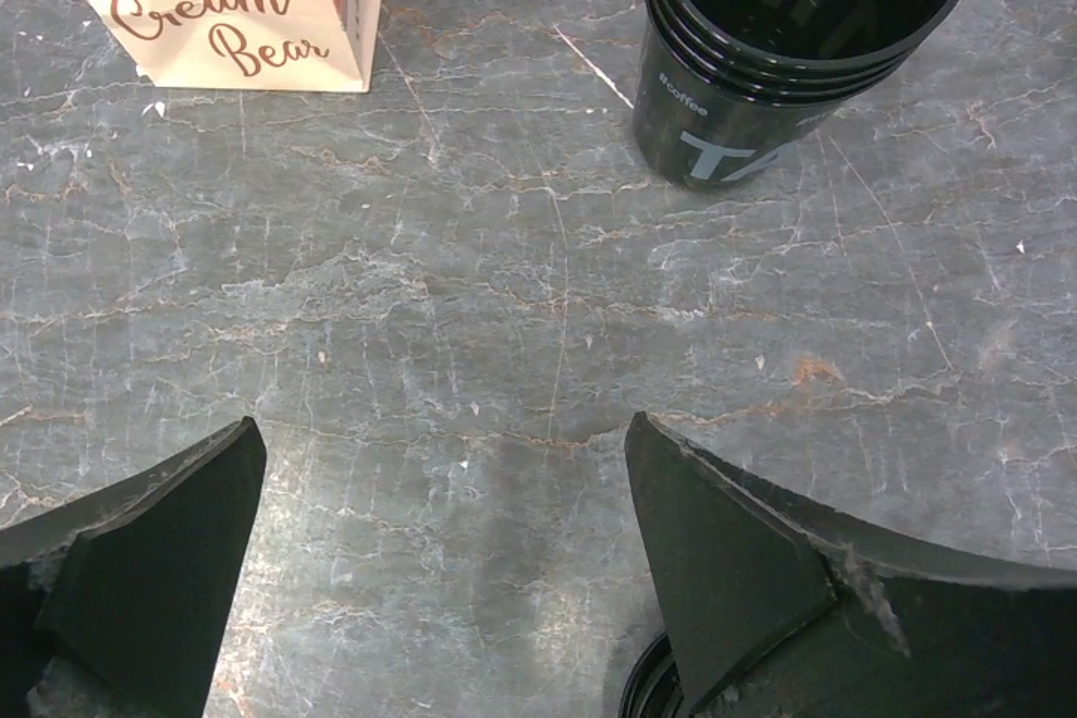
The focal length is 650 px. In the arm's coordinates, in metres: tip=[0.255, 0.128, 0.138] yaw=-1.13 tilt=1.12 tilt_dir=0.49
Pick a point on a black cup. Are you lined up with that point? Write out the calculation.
Black cup: pixel (754, 63)
Where the gripper would land, going straight down: (474, 468)
Gap right in the image ≈ 0.090 m
Gap up in the image ≈ 0.113 m
Image right, in the arm's axes = (cos(yaw), sin(yaw)) = (cos(-1.13), sin(-1.13)) = (0.427, -0.904)
Image up, in the arm's axes = (-sin(yaw), cos(yaw)) = (0.904, 0.427)
Move = gap right × image right + gap up × image up = 0.090 × (0.427, -0.904) + 0.113 × (0.904, 0.427) = (0.141, -0.033) m
New position = tip + move = (0.255, 0.128) + (0.141, -0.033) = (0.396, 0.095) m
Length of the move = √(0.141² + (-0.033)²) = 0.145 m
Lined up (within 0.02 m)? 0.145 ≥ 0.02, so no
